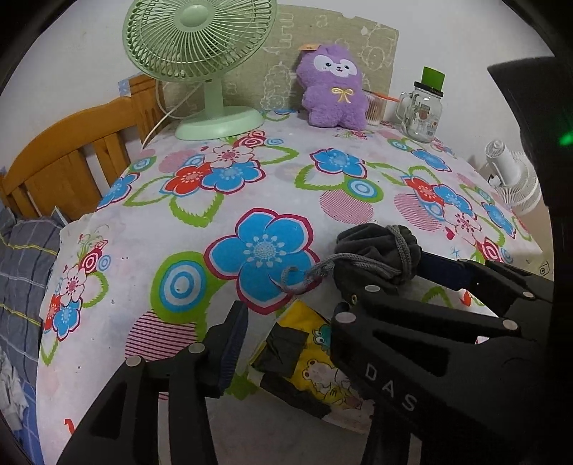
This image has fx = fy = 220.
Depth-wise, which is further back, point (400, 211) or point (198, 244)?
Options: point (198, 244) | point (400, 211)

point (400, 211)

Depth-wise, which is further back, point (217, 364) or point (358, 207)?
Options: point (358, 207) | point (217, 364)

point (358, 207)

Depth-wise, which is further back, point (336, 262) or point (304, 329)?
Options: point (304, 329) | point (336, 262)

point (336, 262)

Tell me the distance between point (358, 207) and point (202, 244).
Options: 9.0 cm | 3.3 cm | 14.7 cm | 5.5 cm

14.7 cm

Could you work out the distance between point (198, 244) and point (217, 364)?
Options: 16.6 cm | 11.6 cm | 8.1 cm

11.6 cm

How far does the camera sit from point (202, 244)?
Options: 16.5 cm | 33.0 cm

16.5 cm

